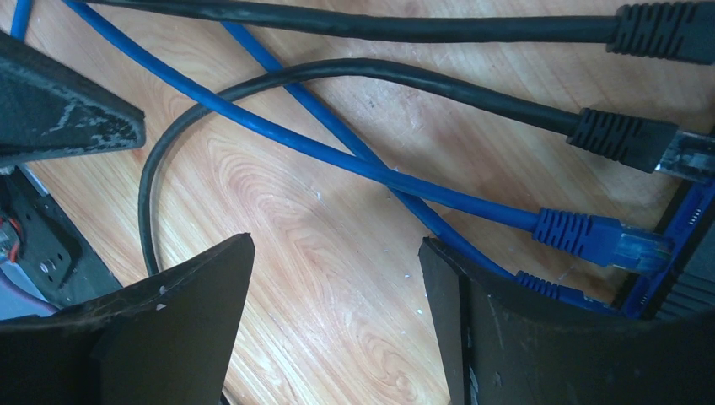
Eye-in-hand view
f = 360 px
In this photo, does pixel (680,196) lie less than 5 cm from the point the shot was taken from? no
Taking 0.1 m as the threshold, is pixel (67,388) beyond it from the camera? no
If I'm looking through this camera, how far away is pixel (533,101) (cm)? about 11.7 cm
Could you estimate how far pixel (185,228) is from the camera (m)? about 0.217 m
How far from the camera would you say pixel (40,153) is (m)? about 0.097 m
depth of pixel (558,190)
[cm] about 12.3 cm
